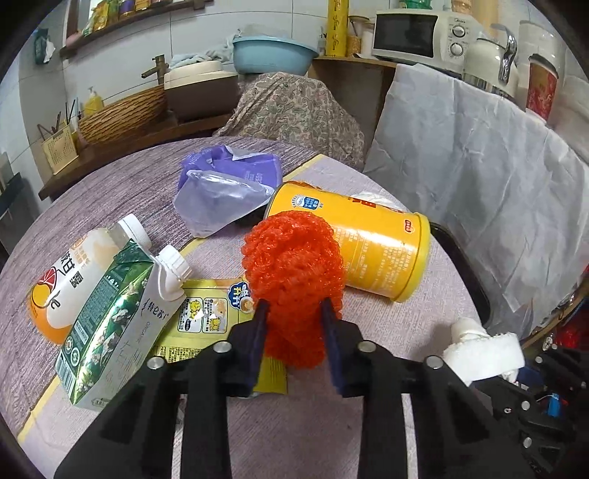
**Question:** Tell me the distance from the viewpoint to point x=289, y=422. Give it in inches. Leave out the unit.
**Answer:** 4.3

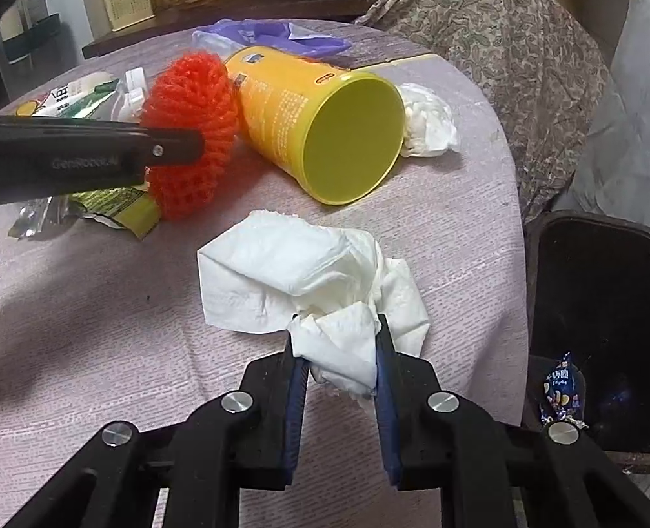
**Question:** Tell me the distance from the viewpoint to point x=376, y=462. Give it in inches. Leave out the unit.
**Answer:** 4.8

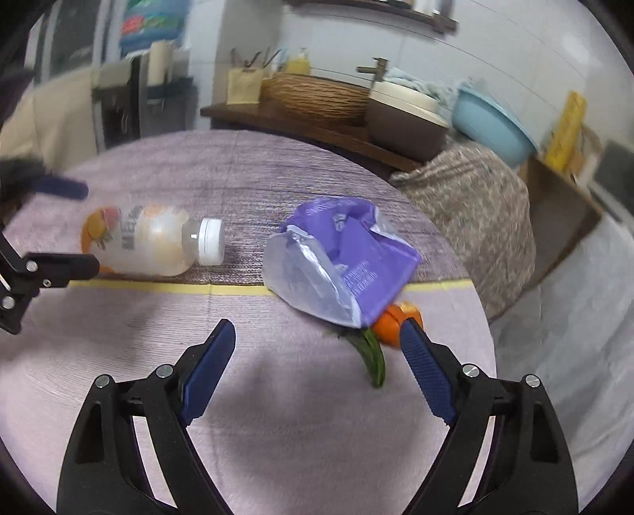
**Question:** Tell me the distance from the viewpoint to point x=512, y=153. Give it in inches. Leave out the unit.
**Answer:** 20.2

